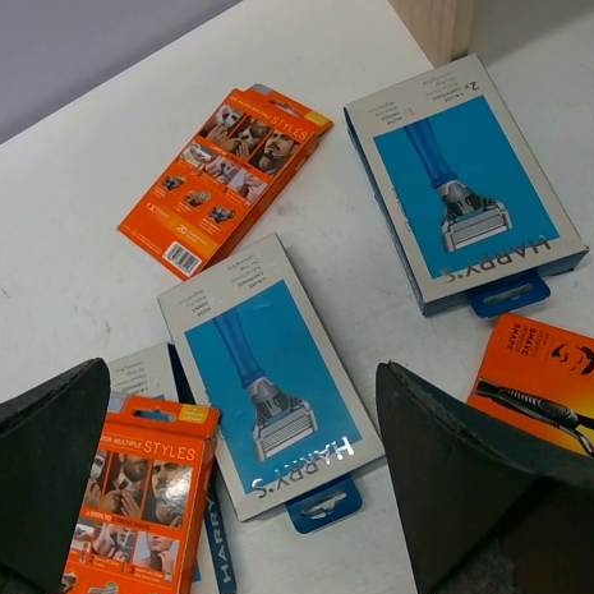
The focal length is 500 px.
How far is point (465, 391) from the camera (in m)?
0.36
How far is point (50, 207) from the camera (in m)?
0.53
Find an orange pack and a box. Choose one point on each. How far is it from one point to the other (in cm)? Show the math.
Orange pack: pixel (133, 548), depth ≈ 33.1 cm
Box: pixel (437, 137), depth ≈ 39.0 cm
Gap across the image ≈ 36.8 cm
Depth gap = 39.0 − 33.1 = 5.9 cm
Distance = √(gap across the image² + depth gap²) = √(36.8² + 5.9²) = 37.3 cm
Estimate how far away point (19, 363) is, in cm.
47.7
